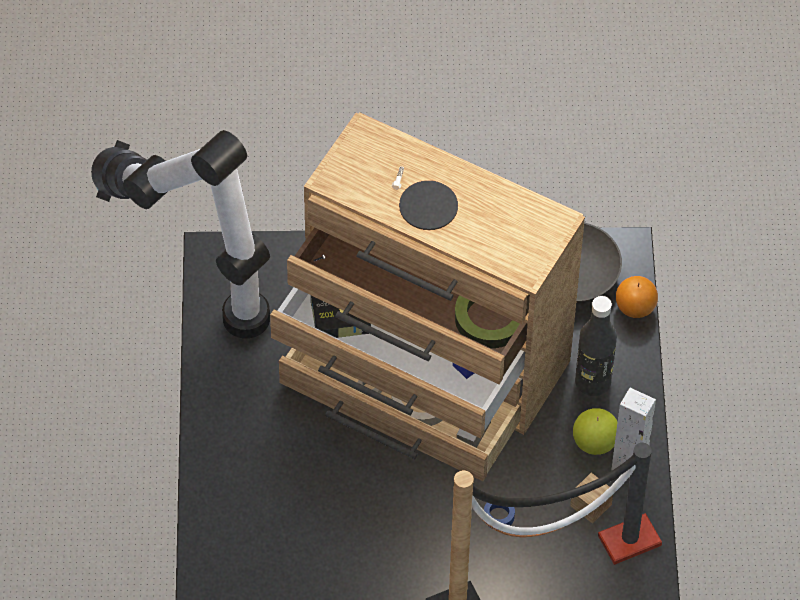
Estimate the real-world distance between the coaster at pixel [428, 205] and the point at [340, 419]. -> ~0.4 m
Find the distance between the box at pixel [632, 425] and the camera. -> ~5.0 m
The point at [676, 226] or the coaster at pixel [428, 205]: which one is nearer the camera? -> the coaster at pixel [428, 205]
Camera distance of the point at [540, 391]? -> ~5.1 m
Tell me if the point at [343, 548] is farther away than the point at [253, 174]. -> no
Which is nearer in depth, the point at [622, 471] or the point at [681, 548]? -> the point at [622, 471]
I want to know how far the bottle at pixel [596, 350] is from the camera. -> ~5.1 m
